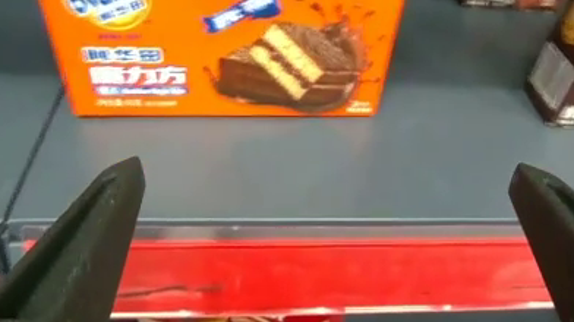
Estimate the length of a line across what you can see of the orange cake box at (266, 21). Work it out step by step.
Real size ≈ 17.4 cm
Endpoints: (46, 21), (397, 21)
Apparent size = 397 − 46 = 351 px
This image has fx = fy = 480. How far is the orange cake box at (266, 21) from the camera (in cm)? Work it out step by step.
Depth = focal length × real size ÷ apparent size = 480 × 17.4 ÷ 351 = 23.8 cm
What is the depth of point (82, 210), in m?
0.098
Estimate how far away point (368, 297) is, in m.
0.249
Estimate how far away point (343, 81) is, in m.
0.271
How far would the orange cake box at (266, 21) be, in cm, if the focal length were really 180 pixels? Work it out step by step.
Depth = focal length × real size ÷ apparent size = 180 × 17.4 ÷ 351 = 8.9 cm
